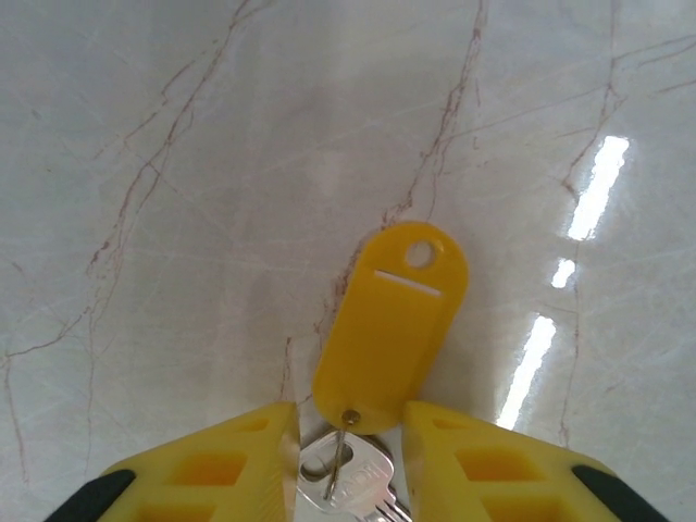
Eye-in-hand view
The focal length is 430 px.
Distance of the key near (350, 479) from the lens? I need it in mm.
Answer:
102 millimeters.
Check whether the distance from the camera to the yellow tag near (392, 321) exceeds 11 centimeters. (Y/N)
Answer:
N.
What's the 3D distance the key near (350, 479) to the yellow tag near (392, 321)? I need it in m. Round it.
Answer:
0.04 meters.
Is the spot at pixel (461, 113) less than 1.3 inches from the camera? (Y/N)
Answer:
N.
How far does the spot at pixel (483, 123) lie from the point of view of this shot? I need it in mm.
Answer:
78 millimeters.
